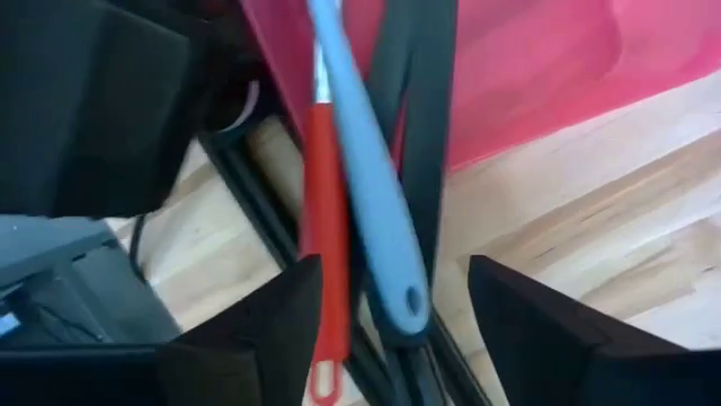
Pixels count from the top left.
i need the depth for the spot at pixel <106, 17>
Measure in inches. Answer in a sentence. From the viewpoint of this photo, the spot at pixel <106, 17> is 3.3 in away.
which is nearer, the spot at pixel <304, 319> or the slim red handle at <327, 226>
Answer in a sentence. Looking at the spot at pixel <304, 319> and the slim red handle at <327, 226>, the camera sits closer to the spot at pixel <304, 319>.
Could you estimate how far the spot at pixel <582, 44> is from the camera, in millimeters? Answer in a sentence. Looking through the camera, the spot at pixel <582, 44> is about 207 mm away.
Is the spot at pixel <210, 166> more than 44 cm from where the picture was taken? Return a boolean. False
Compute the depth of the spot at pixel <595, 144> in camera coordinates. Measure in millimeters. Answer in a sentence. The spot at pixel <595, 144> is at a depth of 219 mm.
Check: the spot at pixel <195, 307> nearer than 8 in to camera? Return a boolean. False
